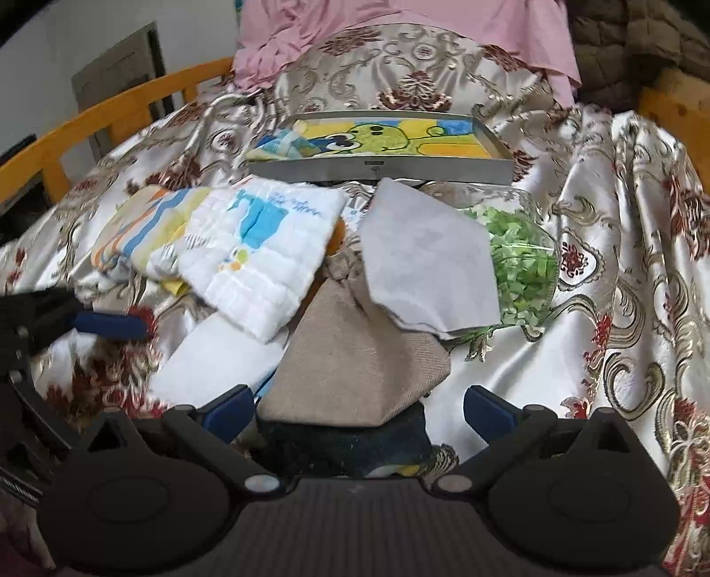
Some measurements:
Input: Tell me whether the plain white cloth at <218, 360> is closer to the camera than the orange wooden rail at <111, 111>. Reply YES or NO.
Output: YES
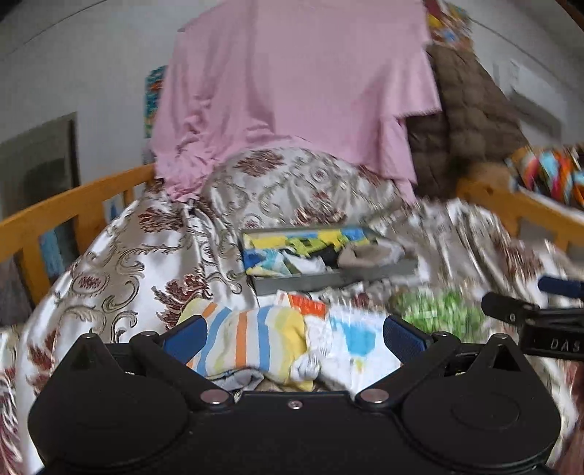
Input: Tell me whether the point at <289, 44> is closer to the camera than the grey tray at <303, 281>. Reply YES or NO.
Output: NO
